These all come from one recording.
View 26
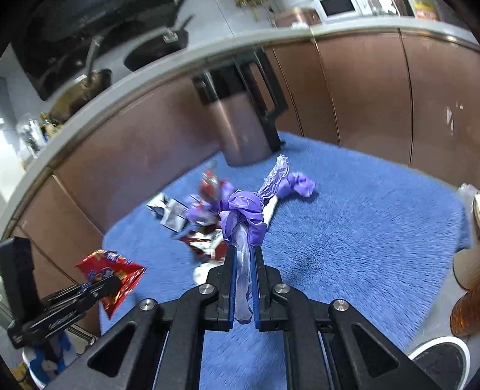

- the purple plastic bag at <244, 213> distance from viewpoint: 13.2 centimeters
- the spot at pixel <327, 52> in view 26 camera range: 64.5 centimeters
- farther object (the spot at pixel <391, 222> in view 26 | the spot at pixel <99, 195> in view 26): the spot at pixel <99, 195> in view 26
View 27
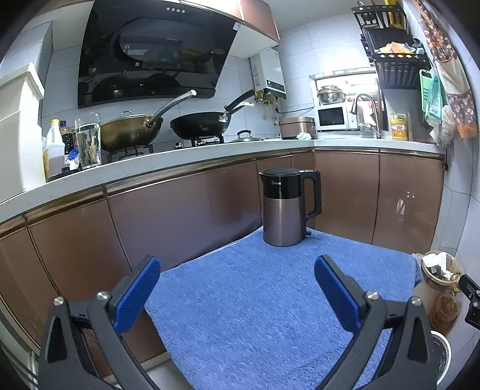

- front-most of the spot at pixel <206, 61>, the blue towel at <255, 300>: the blue towel at <255, 300>
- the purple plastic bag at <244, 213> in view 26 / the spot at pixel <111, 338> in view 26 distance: 11.0 centimeters
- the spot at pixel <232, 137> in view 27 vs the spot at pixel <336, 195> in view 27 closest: the spot at pixel <336, 195> in view 27
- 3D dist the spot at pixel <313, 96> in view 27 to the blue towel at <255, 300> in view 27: 176.3 centimeters
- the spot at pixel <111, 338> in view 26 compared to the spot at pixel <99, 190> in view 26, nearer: the spot at pixel <111, 338> in view 26
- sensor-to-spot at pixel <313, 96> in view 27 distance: 144.2 centimeters
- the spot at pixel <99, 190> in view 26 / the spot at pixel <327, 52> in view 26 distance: 107.5 centimeters
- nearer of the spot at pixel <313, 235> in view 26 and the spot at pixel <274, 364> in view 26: the spot at pixel <274, 364> in view 26
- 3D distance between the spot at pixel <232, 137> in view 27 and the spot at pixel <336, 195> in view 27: 85.5 centimeters
